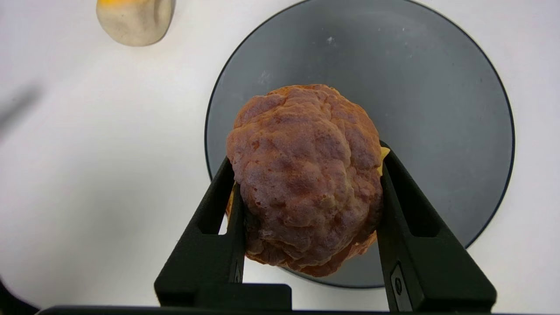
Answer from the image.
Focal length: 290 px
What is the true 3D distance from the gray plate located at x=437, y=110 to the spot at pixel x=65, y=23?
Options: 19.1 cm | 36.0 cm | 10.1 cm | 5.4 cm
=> 36.0 cm
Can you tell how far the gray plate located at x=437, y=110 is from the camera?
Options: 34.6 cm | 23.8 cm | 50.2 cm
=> 23.8 cm
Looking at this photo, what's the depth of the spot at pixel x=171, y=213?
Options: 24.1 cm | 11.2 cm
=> 24.1 cm
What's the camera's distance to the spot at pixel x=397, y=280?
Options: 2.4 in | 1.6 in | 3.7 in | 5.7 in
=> 3.7 in
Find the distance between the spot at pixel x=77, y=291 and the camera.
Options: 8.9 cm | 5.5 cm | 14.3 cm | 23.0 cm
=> 23.0 cm
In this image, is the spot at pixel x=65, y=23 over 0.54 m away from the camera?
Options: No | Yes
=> No
